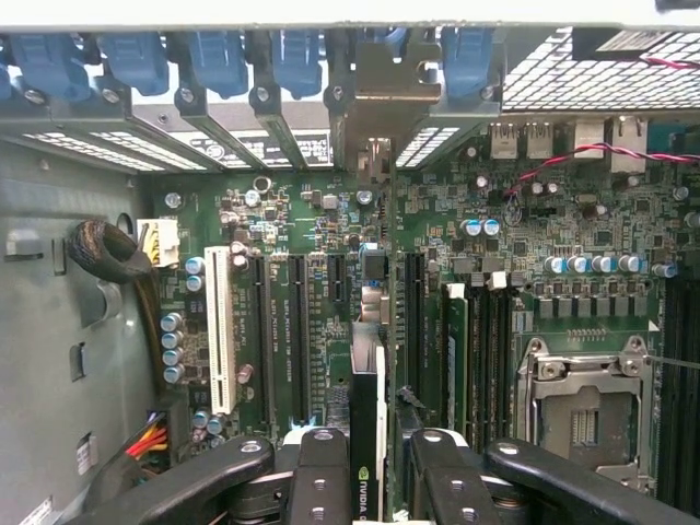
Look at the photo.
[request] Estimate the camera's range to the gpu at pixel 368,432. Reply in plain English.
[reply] The depth of the gpu at pixel 368,432 is 128mm.
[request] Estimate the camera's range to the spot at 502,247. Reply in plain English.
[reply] The depth of the spot at 502,247 is 229mm.
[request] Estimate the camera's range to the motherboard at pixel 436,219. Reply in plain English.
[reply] The depth of the motherboard at pixel 436,219 is 227mm.
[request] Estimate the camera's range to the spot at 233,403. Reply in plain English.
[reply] The depth of the spot at 233,403 is 224mm.
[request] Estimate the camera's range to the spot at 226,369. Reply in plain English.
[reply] The depth of the spot at 226,369 is 219mm.
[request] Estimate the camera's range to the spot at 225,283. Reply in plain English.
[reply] The depth of the spot at 225,283 is 218mm.
